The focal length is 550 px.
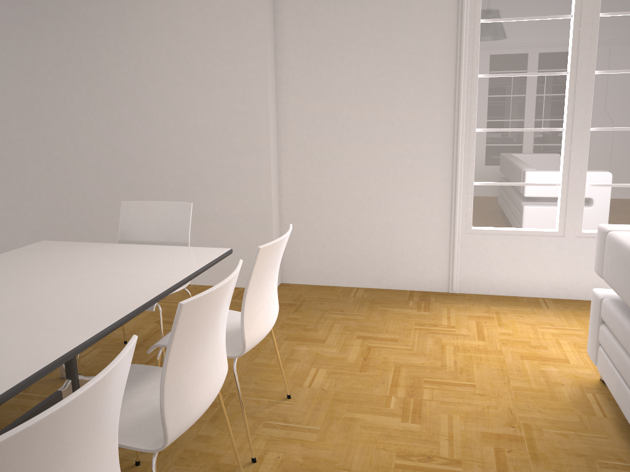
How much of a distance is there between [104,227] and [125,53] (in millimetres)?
1504

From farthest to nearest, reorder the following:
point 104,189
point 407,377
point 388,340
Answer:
point 104,189 → point 388,340 → point 407,377

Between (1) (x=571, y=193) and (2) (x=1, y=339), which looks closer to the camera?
(2) (x=1, y=339)

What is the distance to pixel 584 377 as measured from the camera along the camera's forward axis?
2981 millimetres

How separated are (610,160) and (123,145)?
387 centimetres

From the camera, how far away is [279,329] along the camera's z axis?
3.72 metres

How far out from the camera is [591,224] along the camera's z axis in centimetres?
413

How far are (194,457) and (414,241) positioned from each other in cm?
261

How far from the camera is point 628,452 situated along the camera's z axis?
233cm

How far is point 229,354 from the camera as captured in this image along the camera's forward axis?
2.27 m

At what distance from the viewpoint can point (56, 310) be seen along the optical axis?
2059 mm

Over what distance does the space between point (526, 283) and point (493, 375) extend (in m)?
1.47

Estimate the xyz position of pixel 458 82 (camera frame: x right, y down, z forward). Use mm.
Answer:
(1072, -1069, 4088)

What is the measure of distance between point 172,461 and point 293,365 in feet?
3.31

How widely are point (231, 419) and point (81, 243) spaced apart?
1.37 metres

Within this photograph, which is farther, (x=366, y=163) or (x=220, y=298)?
(x=366, y=163)

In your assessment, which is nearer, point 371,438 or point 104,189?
point 371,438

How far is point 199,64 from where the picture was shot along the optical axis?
14.3 feet

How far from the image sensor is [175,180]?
460 cm

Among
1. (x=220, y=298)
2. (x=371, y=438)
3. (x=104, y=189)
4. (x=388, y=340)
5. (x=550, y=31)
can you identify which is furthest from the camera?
(x=104, y=189)

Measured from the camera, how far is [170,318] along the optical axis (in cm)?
397

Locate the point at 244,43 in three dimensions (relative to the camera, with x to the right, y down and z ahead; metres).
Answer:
(-0.55, -1.40, 4.24)

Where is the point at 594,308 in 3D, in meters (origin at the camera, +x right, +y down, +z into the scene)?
(1.46, 0.44, 2.86)
